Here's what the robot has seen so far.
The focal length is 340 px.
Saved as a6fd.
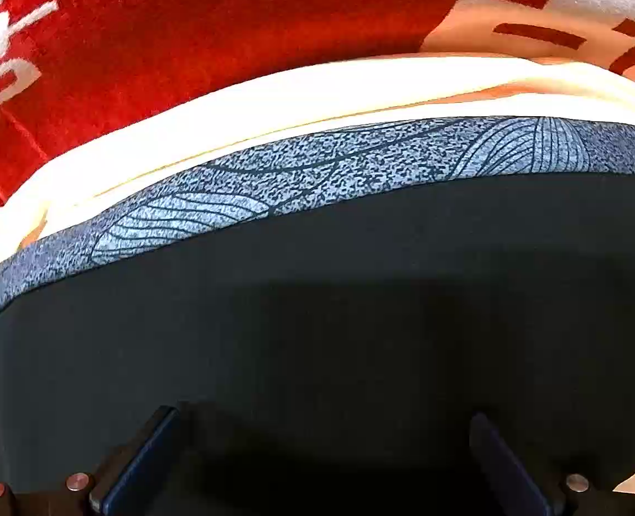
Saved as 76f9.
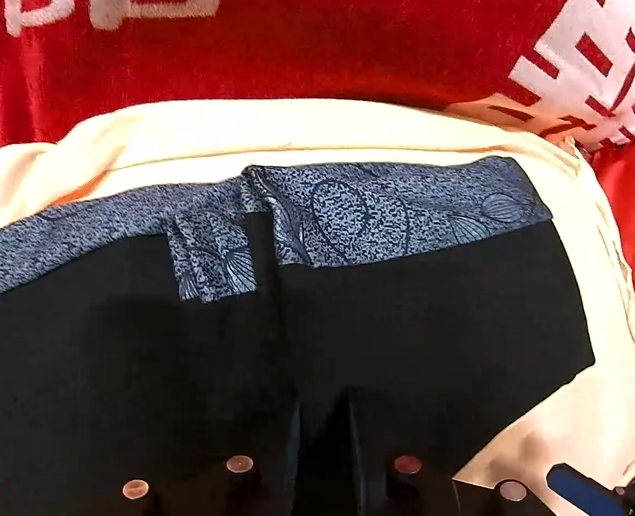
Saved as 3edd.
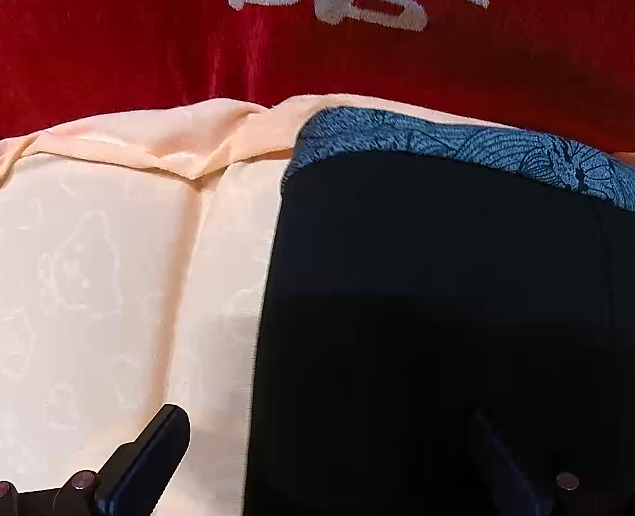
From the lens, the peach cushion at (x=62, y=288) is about 198 mm away.
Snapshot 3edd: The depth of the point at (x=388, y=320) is 119 mm.
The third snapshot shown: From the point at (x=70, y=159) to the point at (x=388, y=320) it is 285 mm.
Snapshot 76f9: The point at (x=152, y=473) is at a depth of 110 mm.
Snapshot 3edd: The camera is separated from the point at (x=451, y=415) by 104 mm.
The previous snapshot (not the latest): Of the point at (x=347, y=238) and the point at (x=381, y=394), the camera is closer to the point at (x=381, y=394).
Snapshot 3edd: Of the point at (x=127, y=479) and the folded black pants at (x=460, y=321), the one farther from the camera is the folded black pants at (x=460, y=321).
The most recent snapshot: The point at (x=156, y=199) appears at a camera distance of 223 mm.
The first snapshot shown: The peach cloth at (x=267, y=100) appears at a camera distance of 173 mm.
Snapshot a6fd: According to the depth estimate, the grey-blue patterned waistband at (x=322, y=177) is 146 mm from the camera.
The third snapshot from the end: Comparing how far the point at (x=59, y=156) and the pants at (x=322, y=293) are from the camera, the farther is the point at (x=59, y=156).
